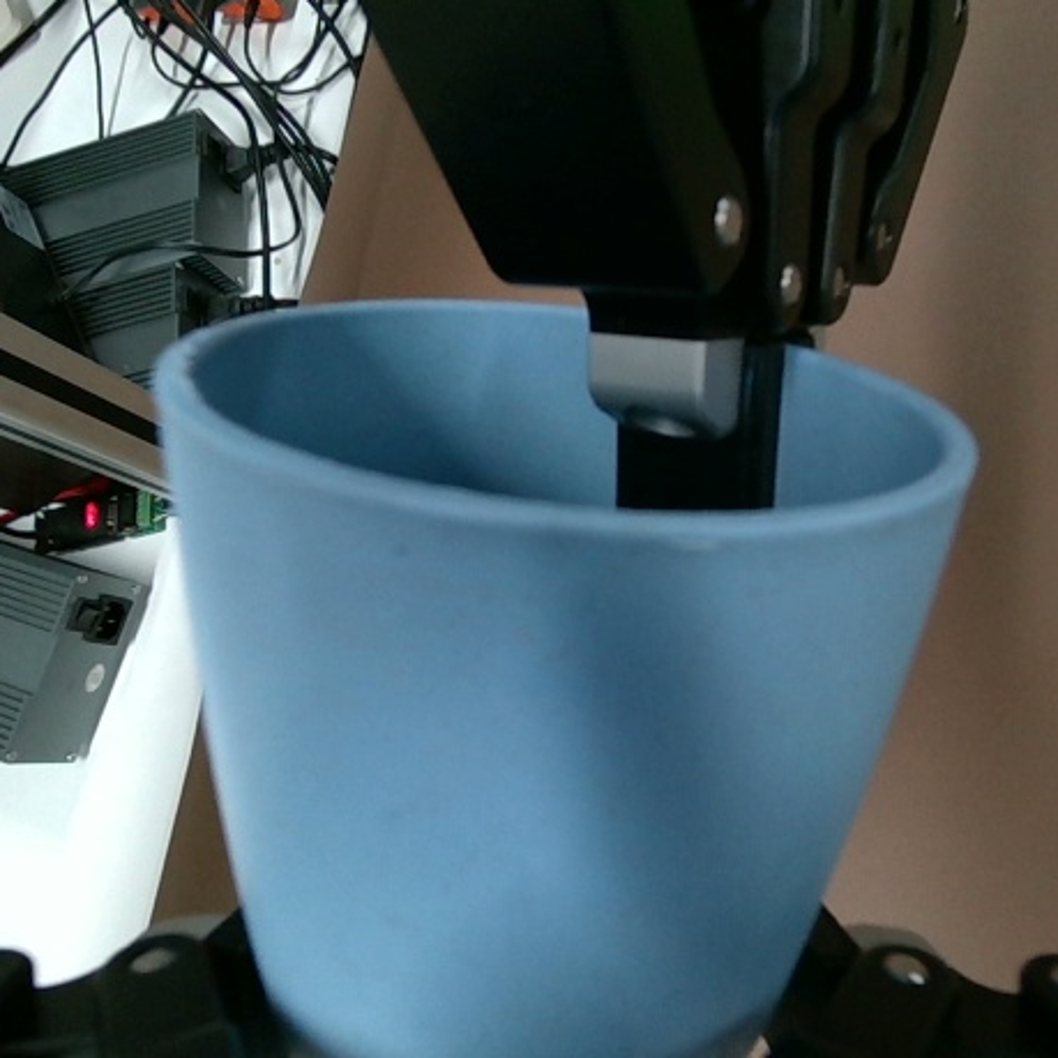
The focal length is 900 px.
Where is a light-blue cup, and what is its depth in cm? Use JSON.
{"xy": [542, 741], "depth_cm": 7.6}
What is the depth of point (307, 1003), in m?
0.098
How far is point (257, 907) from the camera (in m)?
0.099
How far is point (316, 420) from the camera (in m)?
0.114
